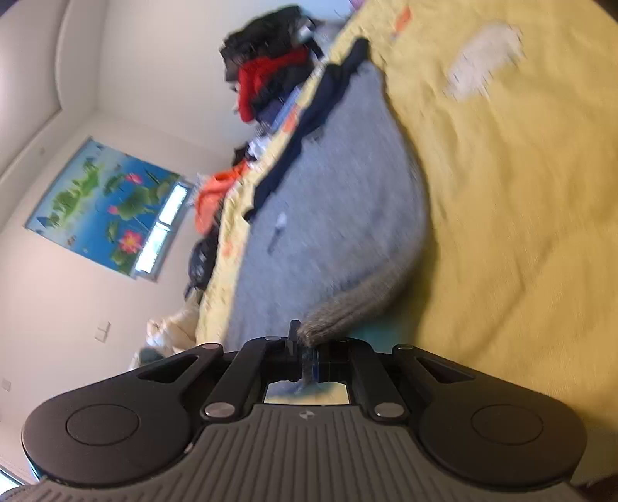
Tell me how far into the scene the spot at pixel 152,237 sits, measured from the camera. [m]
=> 2.318 m.
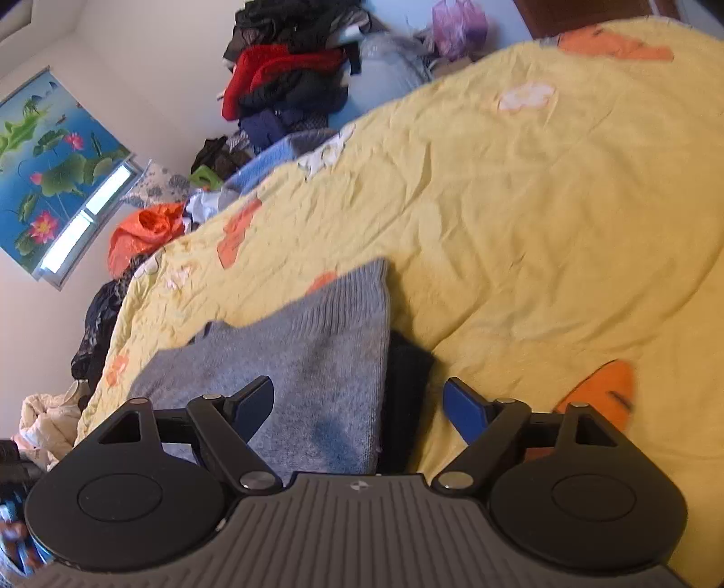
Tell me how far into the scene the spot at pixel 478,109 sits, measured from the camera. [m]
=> 0.271 m.
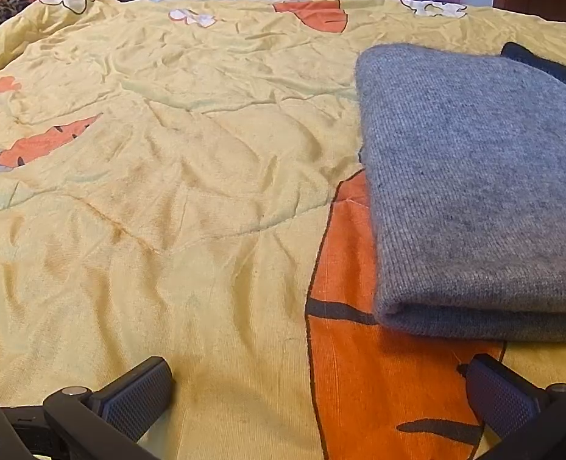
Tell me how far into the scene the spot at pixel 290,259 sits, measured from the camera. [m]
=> 0.184 m.
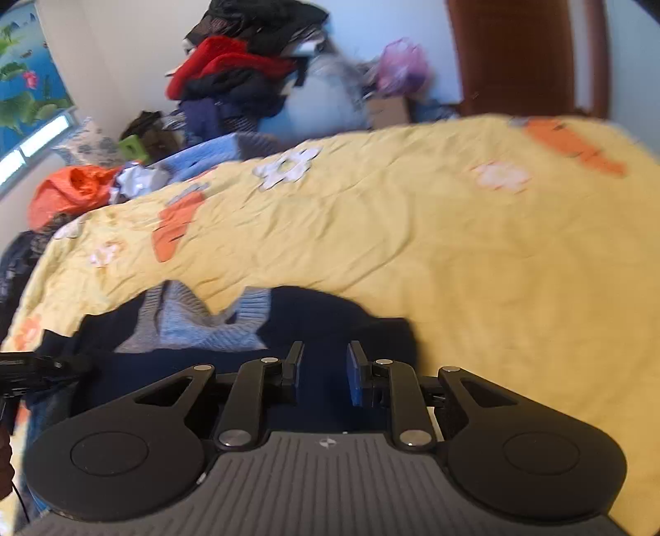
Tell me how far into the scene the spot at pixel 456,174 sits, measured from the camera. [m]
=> 0.296 m.
